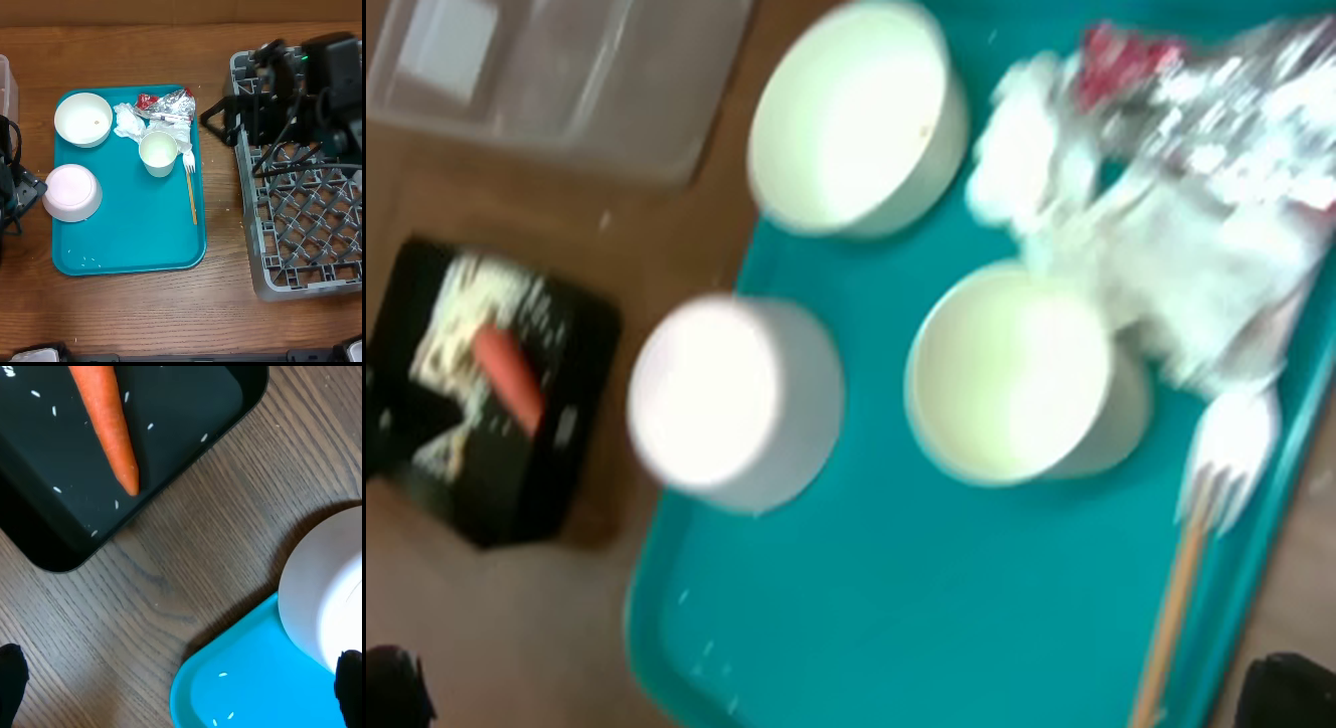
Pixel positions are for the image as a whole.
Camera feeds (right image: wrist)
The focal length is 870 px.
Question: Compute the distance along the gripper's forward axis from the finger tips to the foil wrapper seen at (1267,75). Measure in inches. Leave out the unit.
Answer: 10.1

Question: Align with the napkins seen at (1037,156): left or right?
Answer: right

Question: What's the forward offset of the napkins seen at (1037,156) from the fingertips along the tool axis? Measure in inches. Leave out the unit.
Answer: 12.4

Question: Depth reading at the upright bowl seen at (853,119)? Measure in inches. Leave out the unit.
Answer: 18.2

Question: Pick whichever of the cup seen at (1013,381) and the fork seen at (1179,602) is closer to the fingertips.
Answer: cup

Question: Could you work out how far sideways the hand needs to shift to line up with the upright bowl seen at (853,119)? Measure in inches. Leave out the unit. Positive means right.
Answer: 0.3

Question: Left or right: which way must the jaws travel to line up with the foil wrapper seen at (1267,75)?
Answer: right

